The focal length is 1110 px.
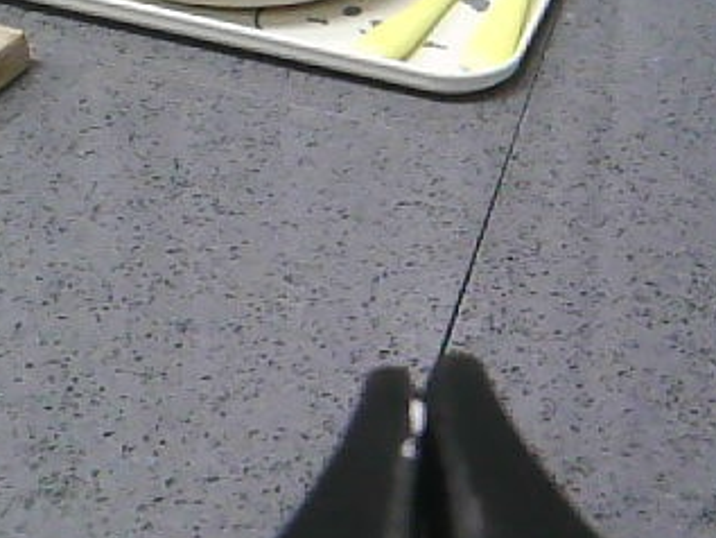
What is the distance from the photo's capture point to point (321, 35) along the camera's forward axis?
1.662ft

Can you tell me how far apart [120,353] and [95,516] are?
0.059 m

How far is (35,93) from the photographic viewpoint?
463 mm

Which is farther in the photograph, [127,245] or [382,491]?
[127,245]

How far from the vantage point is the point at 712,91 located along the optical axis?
490mm

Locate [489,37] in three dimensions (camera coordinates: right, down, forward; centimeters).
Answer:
(6.0, -10.5, 49.7)

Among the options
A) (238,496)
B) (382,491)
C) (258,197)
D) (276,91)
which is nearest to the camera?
(382,491)

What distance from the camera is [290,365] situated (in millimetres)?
349

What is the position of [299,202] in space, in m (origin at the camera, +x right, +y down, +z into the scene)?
(-0.022, -0.025, 0.413)

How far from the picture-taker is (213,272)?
1.250 ft

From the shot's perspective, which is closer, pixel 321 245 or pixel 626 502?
pixel 626 502

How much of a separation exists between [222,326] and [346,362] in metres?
0.042

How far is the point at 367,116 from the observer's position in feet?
1.510

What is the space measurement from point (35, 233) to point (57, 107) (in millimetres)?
82

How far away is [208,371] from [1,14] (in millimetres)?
254

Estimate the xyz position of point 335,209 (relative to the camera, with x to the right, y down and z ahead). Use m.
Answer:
(-0.008, -0.022, 0.410)

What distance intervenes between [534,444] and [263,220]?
0.133m

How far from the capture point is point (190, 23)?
19.32 inches

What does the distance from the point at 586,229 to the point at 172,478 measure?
177 mm

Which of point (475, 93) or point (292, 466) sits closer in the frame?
point (292, 466)

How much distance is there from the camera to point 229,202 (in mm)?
411

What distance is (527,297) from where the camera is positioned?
377mm

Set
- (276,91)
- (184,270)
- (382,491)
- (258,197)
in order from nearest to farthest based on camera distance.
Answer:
(382,491) < (184,270) < (258,197) < (276,91)
